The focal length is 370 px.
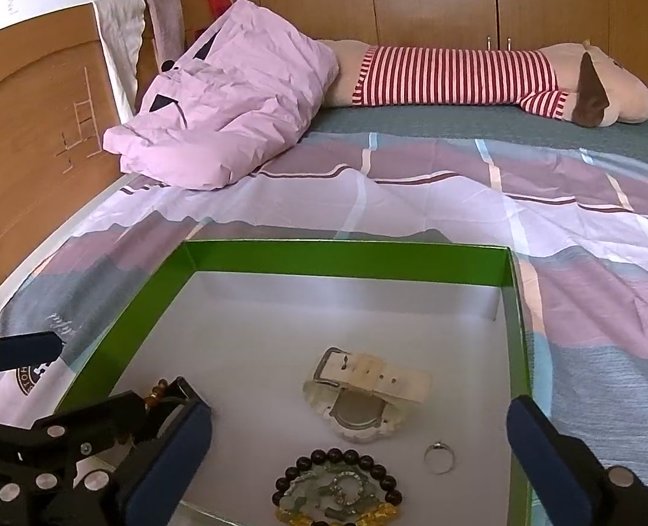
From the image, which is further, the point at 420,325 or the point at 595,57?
the point at 595,57

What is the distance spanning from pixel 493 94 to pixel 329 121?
0.41 meters

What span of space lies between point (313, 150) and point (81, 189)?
472 mm

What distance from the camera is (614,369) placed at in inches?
7.74

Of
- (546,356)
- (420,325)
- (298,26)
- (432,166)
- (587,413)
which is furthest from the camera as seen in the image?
(298,26)

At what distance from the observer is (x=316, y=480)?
0.19 m

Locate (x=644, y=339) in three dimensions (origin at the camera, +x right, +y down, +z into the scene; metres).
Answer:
(0.249, 0.054, 0.203)

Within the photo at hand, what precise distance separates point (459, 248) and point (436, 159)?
33.1cm

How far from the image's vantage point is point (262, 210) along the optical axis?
48.6 cm

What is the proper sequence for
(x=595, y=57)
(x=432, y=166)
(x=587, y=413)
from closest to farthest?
(x=587, y=413) < (x=432, y=166) < (x=595, y=57)

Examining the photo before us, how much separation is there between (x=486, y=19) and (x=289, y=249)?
104.1cm

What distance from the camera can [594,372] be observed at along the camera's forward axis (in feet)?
0.66

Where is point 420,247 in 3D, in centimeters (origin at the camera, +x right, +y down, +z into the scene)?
(6.5, -1.1, 24.6)

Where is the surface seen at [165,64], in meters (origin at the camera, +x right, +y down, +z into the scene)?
(-0.381, -0.472, 0.724)

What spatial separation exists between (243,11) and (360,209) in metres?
0.62

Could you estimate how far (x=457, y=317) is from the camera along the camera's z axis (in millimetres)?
271

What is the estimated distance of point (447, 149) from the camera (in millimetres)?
553

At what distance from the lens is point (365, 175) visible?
510mm

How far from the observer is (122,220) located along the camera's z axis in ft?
1.87

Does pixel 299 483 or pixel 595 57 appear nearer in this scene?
pixel 299 483

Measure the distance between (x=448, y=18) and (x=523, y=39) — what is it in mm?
234

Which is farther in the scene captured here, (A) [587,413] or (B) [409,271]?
(B) [409,271]

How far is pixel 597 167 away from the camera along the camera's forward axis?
0.45 m
